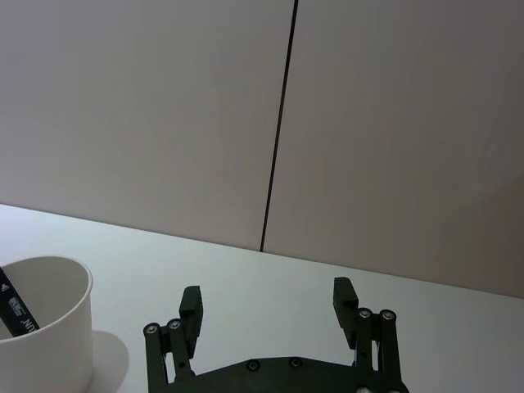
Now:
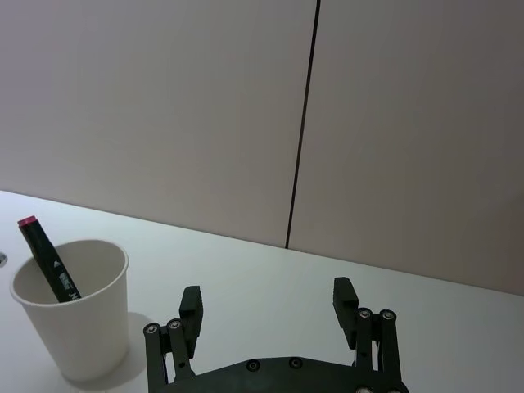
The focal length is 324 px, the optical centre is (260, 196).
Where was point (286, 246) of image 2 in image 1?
[260, 249]
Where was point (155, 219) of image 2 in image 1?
[120, 223]
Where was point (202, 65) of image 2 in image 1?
[170, 59]
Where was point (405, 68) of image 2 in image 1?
[384, 68]
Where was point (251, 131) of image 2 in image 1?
[224, 130]
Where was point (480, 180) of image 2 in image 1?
[454, 181]
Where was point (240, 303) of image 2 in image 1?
[216, 313]
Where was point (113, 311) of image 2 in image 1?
[76, 338]
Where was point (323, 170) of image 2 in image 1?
[300, 171]
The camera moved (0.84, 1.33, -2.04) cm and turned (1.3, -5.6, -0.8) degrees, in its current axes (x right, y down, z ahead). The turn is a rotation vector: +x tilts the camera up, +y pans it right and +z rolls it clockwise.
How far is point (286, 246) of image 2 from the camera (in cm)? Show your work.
Match in image 1: (260, 249)
Lens distortion: small
Without the rotation = (260, 249) rotated by (-1.3, 5.6, 0.8) degrees = (291, 257)
Shift in y = 257 − 246 = 11 px
Pixels from centre = 257 − 196 = 61 px
Depth = (focal length × move down − pixels from centre × move ahead) / shift = (324 × 1.33 − 61 × (-2.04)) / 11 = (430.92 − (-124.44)) / 11 = 555.36 / 11 = 50.5 cm
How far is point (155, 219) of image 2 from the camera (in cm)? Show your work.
Match in image 1: (120, 223)
Lens distortion: small
Without the rotation = (120, 223) rotated by (-1.3, 5.6, 0.8) degrees = (156, 228)
Shift in y = 228 − 219 = 9 px, too small to triangulate
Estimated depth ≈ 53.9 cm
